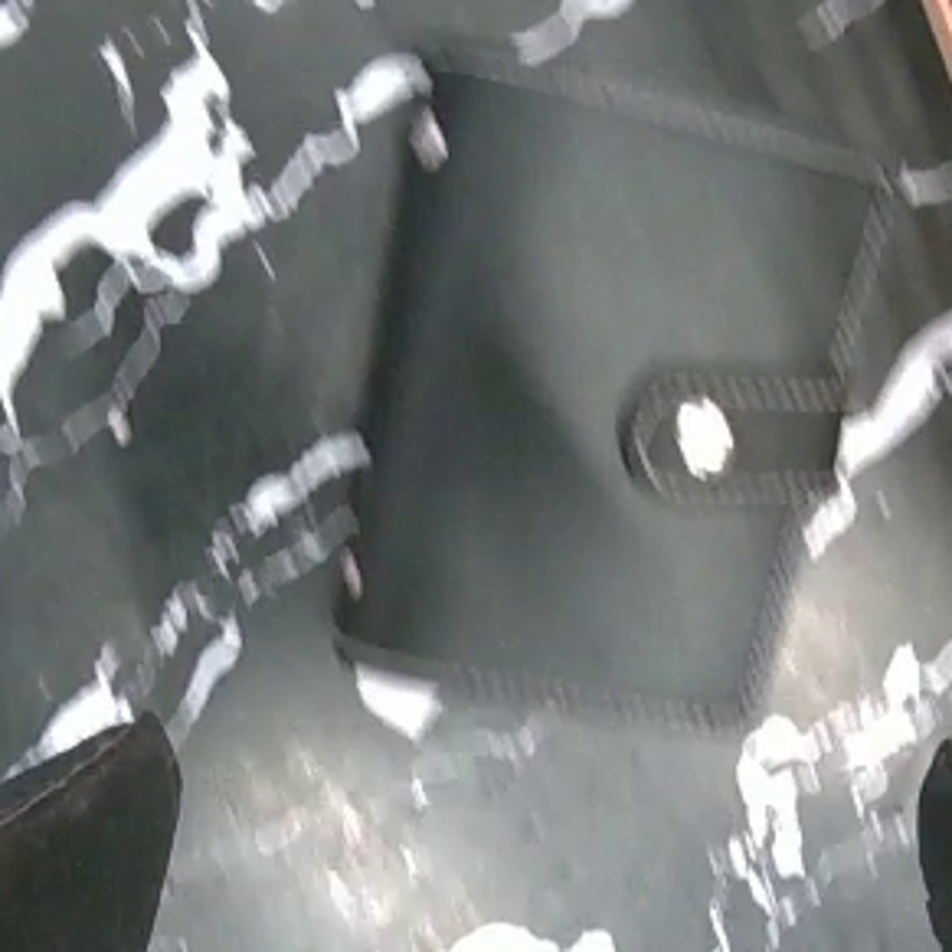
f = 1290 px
[INFO] width (the card holder) (mm): 86
[INFO] depth at the card holder (mm): 227
